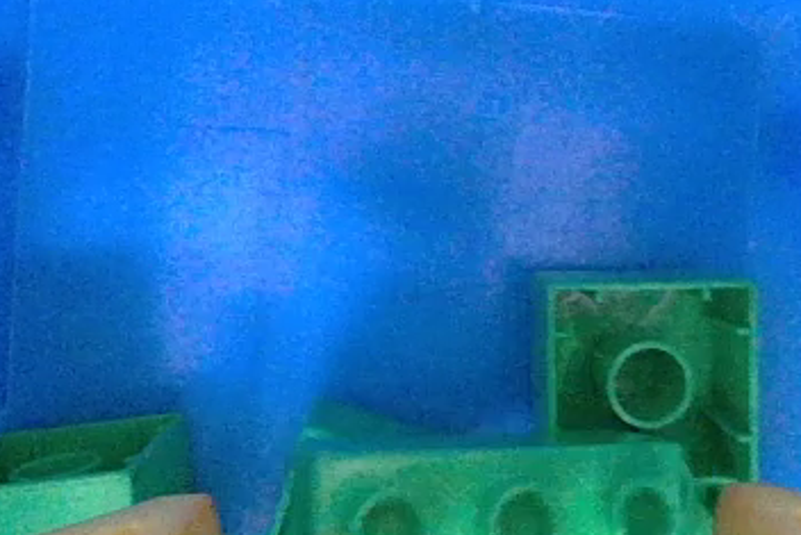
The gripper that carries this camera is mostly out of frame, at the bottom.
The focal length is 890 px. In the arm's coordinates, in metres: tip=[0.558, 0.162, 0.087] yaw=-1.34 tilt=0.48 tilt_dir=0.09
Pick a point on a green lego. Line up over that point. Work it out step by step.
Green lego: at (26, 486)
Going straight down, the gripper lands at: (466, 515)
Gap right in the image ~ -0.057 m
Gap up in the image ~ -0.001 m
Image right, in the arm's axes = (cos(yaw), sin(yaw)) = (cos(-1.34), sin(-1.34)) = (0.229, -0.973)
Image up, in the arm's axes = (-sin(yaw), cos(yaw)) = (0.973, 0.229)
Move = gap right * image right + gap up * image up = -0.057 * (0.229, -0.973) + (-0.001) * (0.973, 0.229) = (-0.014, 0.055) m
Goal = tip + move = (0.558, 0.162) + (-0.014, 0.055) = (0.544, 0.217) m
Length of the move = sqrt((-0.014)**2 + 0.055**2) = 0.057 m
Lined up before the move (within 0.02 m)? 0.057 >= 0.02, so no
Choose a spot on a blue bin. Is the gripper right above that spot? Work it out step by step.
Blue bin: at (212, 14)
Going straight down, the gripper lands at: (466, 515)
Gap right in the image ~ -0.036 m
Gap up in the image ~ 0.068 m
Image right, in the arm's axes = (cos(yaw), sin(yaw)) = (cos(-1.34), sin(-1.34)) = (0.229, -0.973)
Image up, in the arm's axes = (-sin(yaw), cos(yaw)) = (0.973, 0.229)
Move = gap right * image right + gap up * image up = -0.036 * (0.229, -0.973) + 0.068 * (0.973, 0.229) = (0.058, 0.051) m
Goal = tip + move = (0.558, 0.162) + (0.058, 0.051) = (0.616, 0.213) m
Length of the move = sqrt(0.058**2 + 0.051**2) = 0.077 m
Lined up (within 0.02 m)? 0.077 >= 0.02, so no
